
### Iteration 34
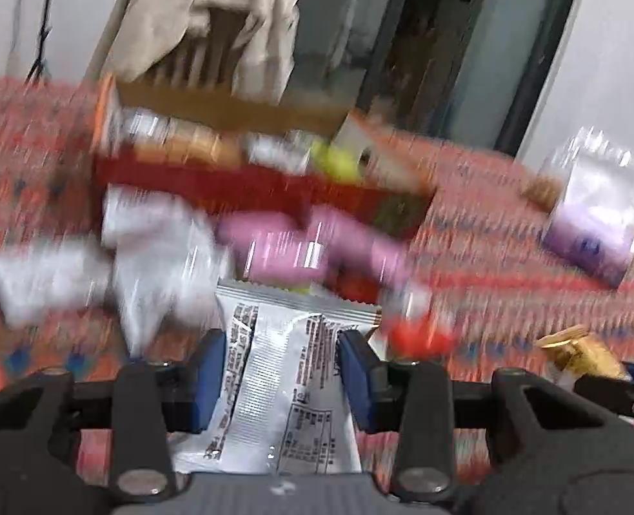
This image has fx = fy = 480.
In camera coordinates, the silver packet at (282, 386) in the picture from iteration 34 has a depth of 14.6 centimeters.

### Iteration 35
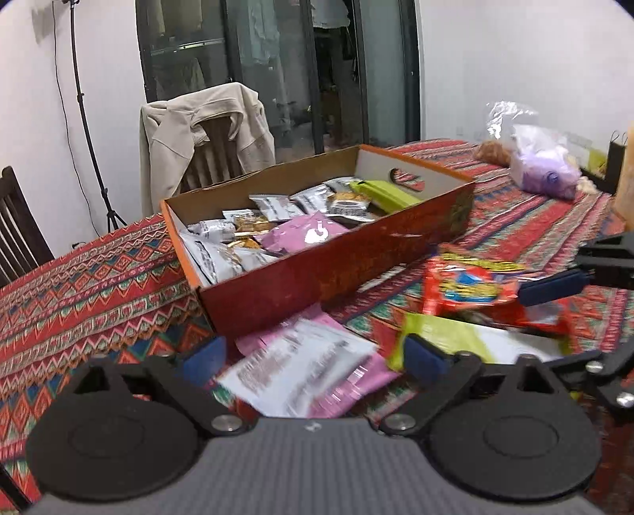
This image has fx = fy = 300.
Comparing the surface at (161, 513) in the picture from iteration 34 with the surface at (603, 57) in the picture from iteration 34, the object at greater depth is the surface at (603, 57) in the picture from iteration 34.
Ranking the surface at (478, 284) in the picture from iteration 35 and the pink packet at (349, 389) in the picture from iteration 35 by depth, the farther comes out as the surface at (478, 284) in the picture from iteration 35.
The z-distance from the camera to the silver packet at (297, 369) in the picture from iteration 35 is 16.4 centimeters.
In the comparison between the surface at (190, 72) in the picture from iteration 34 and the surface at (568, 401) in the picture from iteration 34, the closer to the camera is the surface at (568, 401) in the picture from iteration 34.
